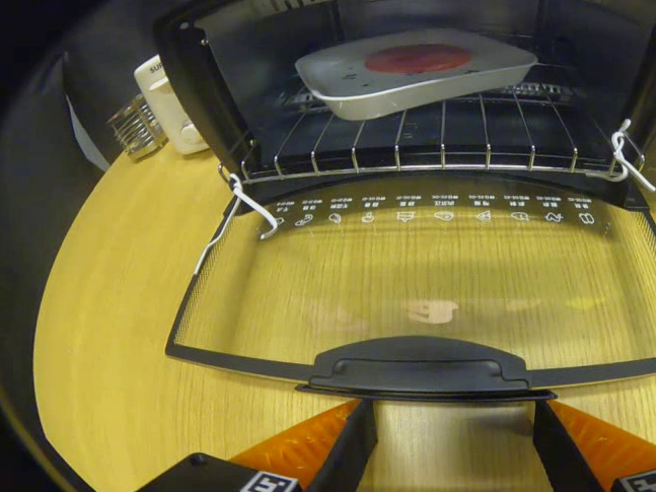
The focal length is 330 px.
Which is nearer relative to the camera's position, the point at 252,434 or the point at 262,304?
the point at 252,434

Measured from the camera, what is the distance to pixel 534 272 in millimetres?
163

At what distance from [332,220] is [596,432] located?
0.688 ft

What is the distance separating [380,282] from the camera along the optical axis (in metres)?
0.194

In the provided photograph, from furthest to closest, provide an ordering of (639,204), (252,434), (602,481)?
(252,434)
(639,204)
(602,481)

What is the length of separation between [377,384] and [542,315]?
10.2 cm

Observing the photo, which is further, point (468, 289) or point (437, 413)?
point (468, 289)

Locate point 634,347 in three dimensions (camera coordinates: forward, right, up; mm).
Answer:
(111, 156, -61)

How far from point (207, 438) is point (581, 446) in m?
0.209

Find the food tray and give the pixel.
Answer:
(410, 72)

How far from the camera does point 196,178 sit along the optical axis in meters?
0.328

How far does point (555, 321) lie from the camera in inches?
5.55

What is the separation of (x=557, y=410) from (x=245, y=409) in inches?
6.69

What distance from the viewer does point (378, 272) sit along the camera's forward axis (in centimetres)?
19.9

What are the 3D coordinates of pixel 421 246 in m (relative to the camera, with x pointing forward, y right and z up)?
(0.200, 0.057, 0.000)

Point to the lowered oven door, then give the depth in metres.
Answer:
(442, 287), 0.178 metres

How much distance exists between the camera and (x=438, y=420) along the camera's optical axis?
0.440ft

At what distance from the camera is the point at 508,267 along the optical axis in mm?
170

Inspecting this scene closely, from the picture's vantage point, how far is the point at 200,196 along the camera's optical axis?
30.4cm

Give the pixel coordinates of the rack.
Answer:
(431,139)
